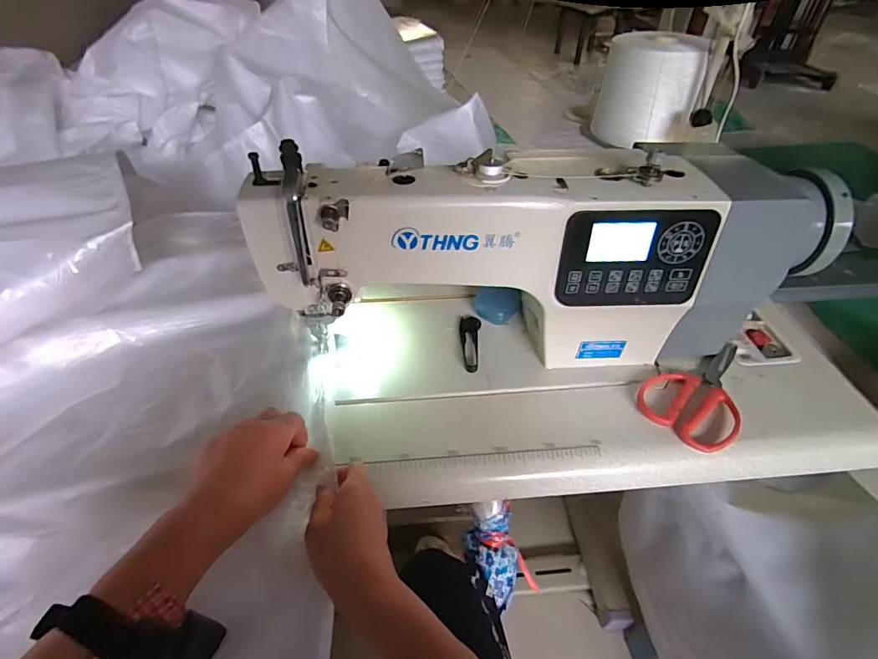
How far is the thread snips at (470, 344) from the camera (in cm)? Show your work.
Edges: (471, 315), (466, 371)
True span across the line of sight ≈ 7.2 cm
Apparent span = √((471 - 466)² + (371 - 315)²) = 56 px
Focal length ≈ 470 px
Depth = focal length × true span / apparent span = 470 × 7.2 / 56 = 60.4 cm
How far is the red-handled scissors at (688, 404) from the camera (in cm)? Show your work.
Edges: (724, 346), (724, 448)
True span across the line of sight ≈ 12.1 cm
Apparent span = 448 - 346 = 102 px
Depth = focal length × true span / apparent span = 470 × 12.1 / 102 = 55.8 cm
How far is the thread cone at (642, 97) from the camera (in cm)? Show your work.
Edges: (598, 90), (701, 89)
True span across the line of sight ≈ 17.4 cm
Apparent span = √((701 - 598)² + (90 - 89)²) = 103 px
Depth = focal length × true span / apparent span = 470 × 17.4 / 103 = 79.4 cm
